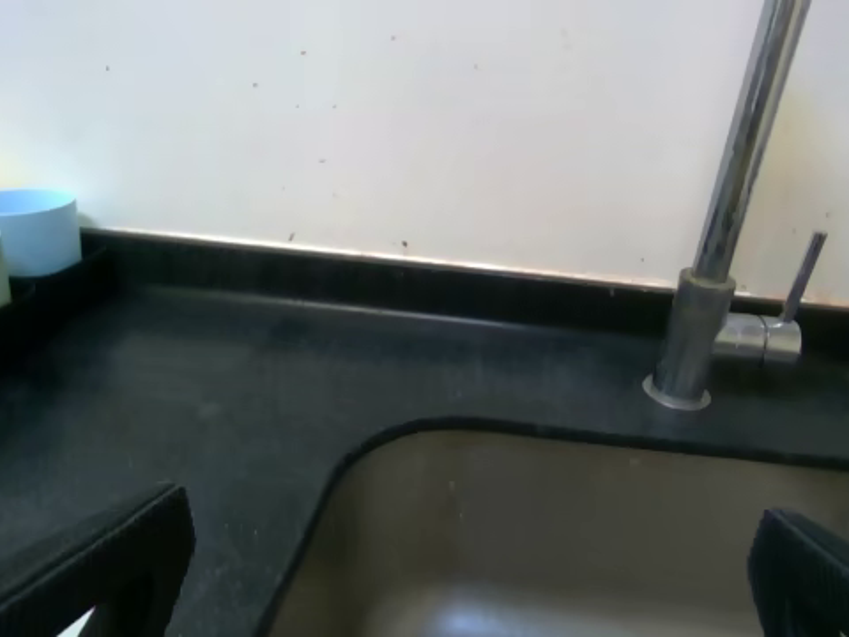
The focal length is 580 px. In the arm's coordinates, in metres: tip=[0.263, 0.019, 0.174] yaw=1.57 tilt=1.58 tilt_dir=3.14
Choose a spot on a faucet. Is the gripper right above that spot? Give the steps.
Faucet: pixel (740, 195)
Where the gripper would land: below the image
Offset right in the image ≈ 0.157 m
Offset up in the image ≈ 0.271 m
Image right, in the arm's axes = (cos(yaw), sin(yaw)) = (cos(1.57), sin(1.57)) = (0.001, 1.000)
Image up, in the arm's axes = (-sin(yaw), cos(yaw)) = (-1.000, 0.001)
Move = offset right * image right + offset up * image up = 0.157 * (0.001, 1.000) + 0.271 * (-1.000, 0.001) = (-0.271, 0.157) m
New position = tip + move = (0.263, 0.019) + (-0.271, 0.157) = (-0.008, 0.176) m
Length of the move = sqrt((-0.271)^2 + 0.157^2) = 0.313 m
Lined up (within 0.02 m)? 0.313 >= 0.02, so no
